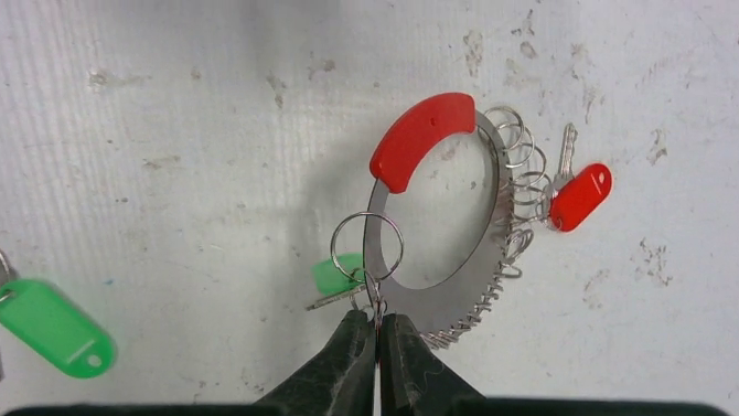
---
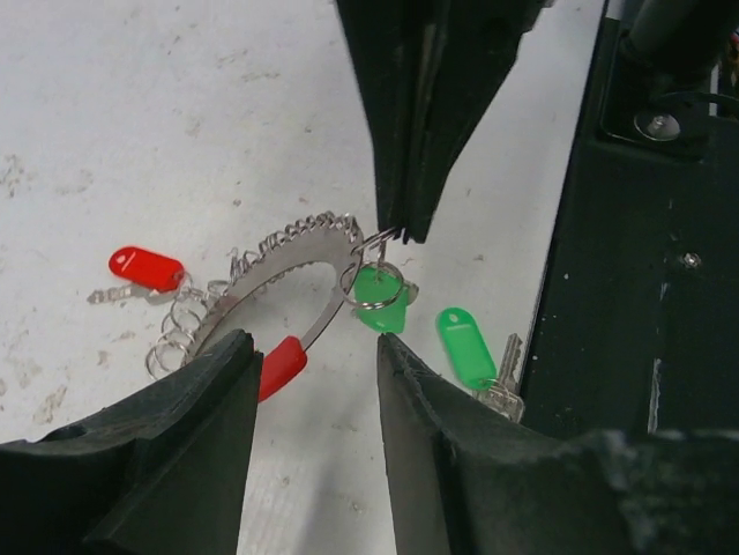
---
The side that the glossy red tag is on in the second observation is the left.
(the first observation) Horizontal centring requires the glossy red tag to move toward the left.
